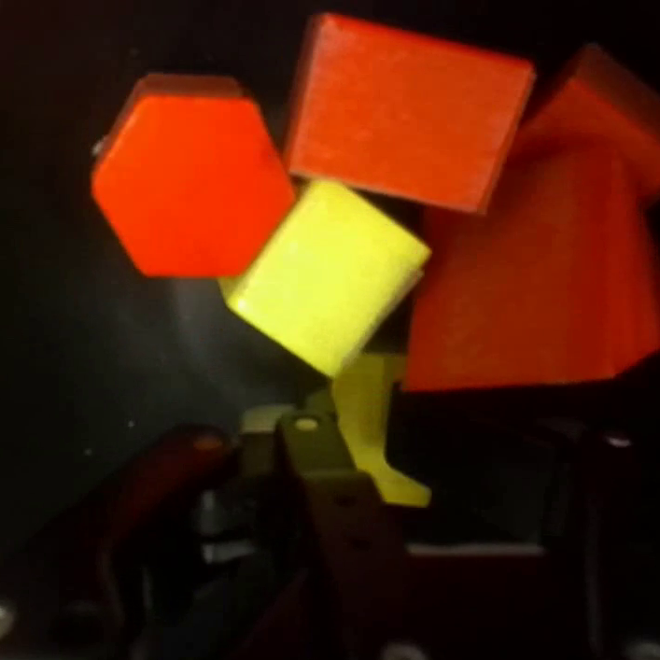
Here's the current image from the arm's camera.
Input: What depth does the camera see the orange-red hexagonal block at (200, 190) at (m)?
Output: It's about 0.128 meters away.
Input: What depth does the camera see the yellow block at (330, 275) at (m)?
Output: It's about 0.137 meters away.
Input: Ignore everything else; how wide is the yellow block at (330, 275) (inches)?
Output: It's about 1.3 inches across.
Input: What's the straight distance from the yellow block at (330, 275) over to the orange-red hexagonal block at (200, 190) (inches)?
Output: Straight line: 1.2 inches.
